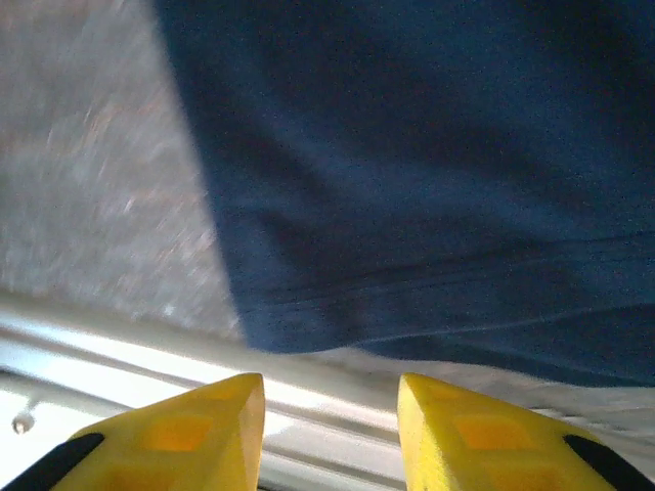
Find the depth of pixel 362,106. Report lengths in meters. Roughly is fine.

Roughly 0.11m.

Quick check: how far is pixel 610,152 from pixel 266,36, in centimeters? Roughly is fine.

Roughly 10cm.

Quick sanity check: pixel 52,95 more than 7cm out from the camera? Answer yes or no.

Yes.

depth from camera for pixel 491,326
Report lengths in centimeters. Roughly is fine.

Roughly 13cm.

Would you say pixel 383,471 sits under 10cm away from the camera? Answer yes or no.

No.

